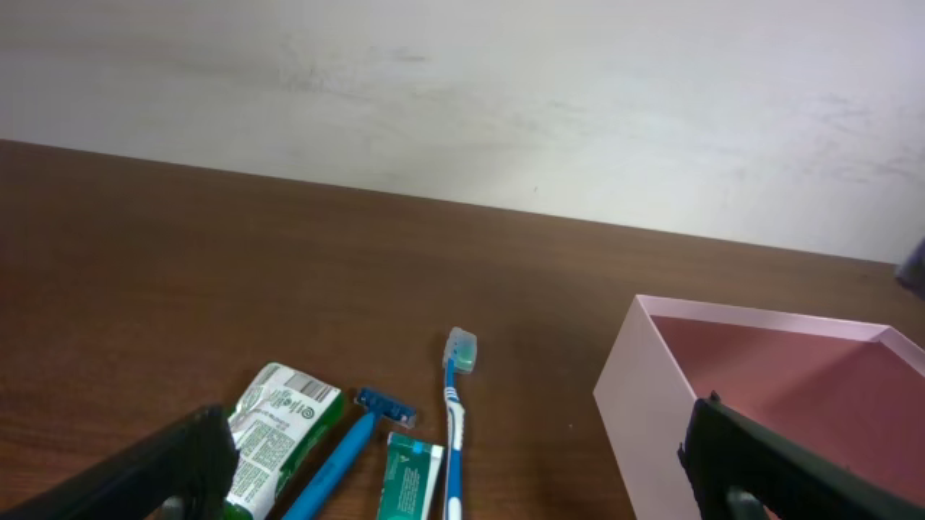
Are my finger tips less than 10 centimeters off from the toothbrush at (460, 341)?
no
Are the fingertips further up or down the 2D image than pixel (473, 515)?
In the 2D image, the fingertips appear further up.
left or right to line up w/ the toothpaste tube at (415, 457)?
Pretty sure it's left.
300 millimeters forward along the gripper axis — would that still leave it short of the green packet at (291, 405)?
no
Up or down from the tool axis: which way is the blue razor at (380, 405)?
In the tool frame, pointing straight at the blue razor at (380, 405) requires the gripper to move down.
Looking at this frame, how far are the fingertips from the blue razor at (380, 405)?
8.6 inches.
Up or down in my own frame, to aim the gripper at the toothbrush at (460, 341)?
For pointing at the toothbrush at (460, 341), the required vertical shift in the end effector's frame is down.
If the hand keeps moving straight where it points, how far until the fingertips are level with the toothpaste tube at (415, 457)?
4.8 inches or so.
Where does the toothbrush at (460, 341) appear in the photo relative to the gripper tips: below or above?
The toothbrush at (460, 341) appears above the gripper tips in the photo.
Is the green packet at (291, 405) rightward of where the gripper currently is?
no
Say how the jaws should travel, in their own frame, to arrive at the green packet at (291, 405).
It's 3.8 inches to the left, 4.6 inches down and 5.1 inches forward in the gripper's frame.
